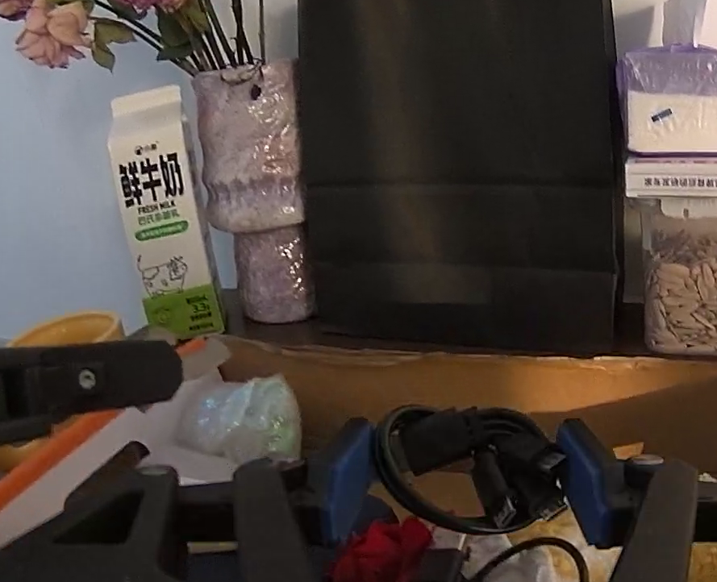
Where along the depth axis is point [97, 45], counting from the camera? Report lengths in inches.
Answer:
18.9 in
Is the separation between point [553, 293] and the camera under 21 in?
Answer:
yes
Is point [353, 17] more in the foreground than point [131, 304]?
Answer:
yes
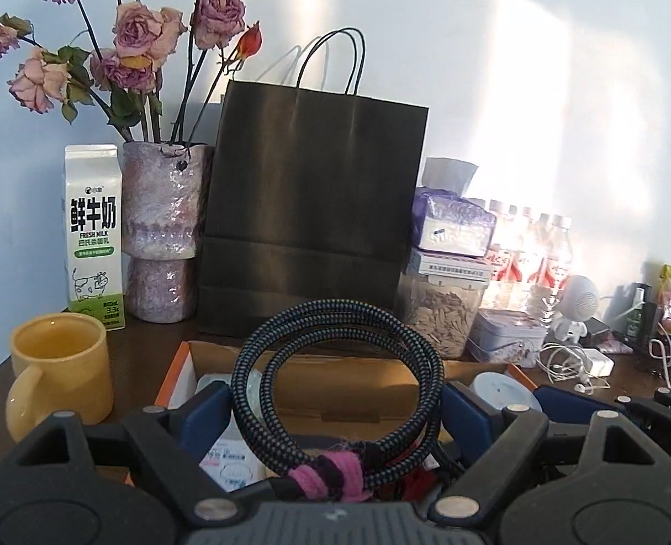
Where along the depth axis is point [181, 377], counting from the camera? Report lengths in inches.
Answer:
12.2 in
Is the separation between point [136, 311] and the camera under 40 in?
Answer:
yes
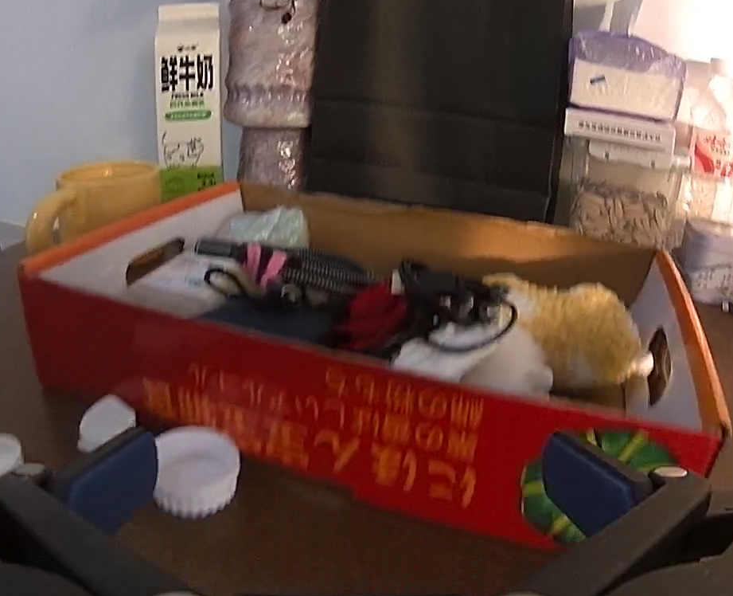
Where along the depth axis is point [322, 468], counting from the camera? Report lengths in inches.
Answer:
9.2 in
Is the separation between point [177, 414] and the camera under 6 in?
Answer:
no
